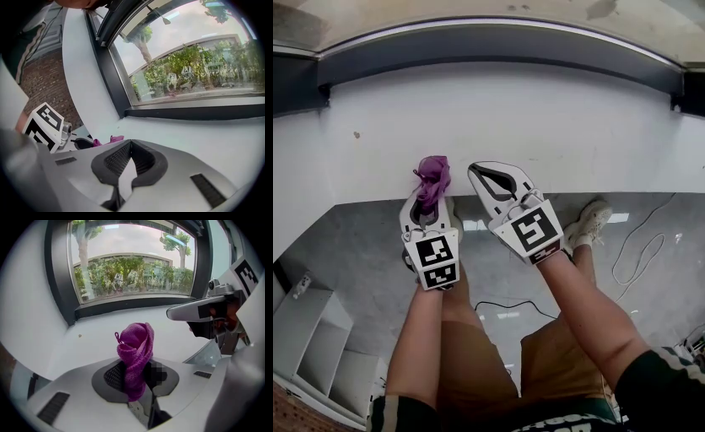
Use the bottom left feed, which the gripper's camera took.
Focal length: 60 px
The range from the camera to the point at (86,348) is 6.4 inches.
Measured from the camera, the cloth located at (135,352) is 3.1 inches away.
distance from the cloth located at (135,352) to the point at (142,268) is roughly 16.5 inches
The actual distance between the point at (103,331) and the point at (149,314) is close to 8.2 inches.
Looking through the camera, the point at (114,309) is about 12.0 inches away.
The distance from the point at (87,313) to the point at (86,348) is 7.7 inches.
